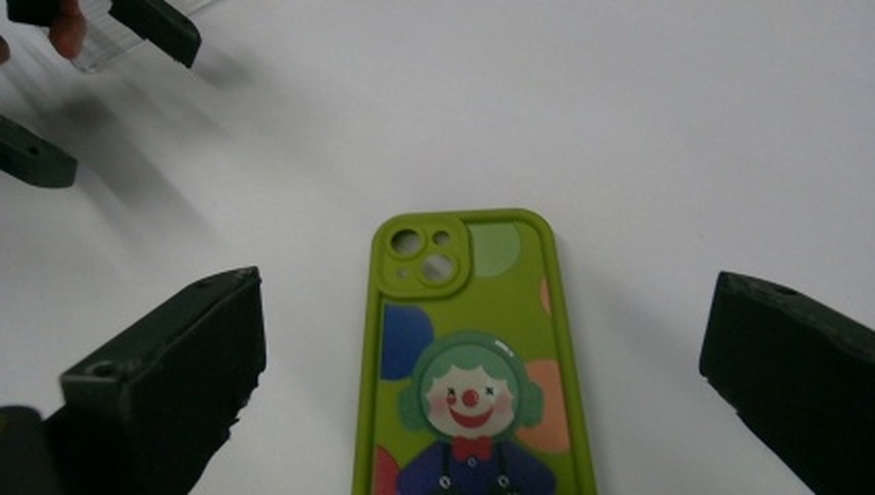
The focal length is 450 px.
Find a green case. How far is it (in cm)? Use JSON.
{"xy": [471, 425], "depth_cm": 14.5}
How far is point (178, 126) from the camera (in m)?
0.255
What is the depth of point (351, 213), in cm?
20.8
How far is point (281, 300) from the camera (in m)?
0.189
